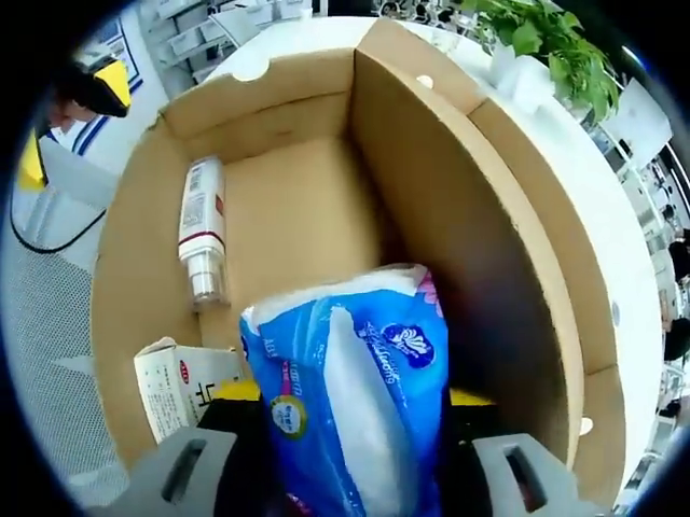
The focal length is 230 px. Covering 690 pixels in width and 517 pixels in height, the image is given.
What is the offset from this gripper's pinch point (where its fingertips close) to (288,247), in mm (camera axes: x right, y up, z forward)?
(-54, 75, 14)

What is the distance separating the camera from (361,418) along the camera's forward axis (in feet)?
0.206

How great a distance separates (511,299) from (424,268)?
47 mm

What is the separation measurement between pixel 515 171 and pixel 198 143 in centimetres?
27.9

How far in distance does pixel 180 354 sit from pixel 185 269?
7.9cm

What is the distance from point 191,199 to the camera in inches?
4.73

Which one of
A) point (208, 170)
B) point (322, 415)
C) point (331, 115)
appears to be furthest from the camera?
point (331, 115)

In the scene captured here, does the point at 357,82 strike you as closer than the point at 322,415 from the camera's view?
No

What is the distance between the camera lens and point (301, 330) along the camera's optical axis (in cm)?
7.8

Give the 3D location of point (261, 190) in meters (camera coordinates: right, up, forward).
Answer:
(-0.071, 0.068, 0.156)

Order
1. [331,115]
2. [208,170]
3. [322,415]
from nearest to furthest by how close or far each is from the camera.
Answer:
[322,415]
[208,170]
[331,115]

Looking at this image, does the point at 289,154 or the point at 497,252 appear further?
the point at 289,154

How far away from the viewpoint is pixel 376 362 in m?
0.071

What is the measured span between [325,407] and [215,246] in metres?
0.113

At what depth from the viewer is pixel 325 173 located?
16.3cm

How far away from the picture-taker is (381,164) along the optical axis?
138 mm

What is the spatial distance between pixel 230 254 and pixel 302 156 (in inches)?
3.93

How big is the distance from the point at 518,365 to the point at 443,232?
0.212 ft

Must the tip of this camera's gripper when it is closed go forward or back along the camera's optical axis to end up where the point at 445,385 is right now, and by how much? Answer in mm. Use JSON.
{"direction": "back", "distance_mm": 55}

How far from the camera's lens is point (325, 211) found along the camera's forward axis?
15.1 cm

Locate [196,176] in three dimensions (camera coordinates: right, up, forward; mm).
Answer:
(-117, 76, 127)

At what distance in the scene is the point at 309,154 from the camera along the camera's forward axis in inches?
6.67

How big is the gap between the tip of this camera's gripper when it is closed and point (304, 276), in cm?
7.1

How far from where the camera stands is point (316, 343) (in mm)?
74

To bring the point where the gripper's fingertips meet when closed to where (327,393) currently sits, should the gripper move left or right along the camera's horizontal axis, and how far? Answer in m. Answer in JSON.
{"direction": "left", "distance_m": 0.020}

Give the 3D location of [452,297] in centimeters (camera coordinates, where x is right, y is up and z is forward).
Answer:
(4.6, -0.9, 10.1)

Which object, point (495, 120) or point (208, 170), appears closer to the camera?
point (208, 170)
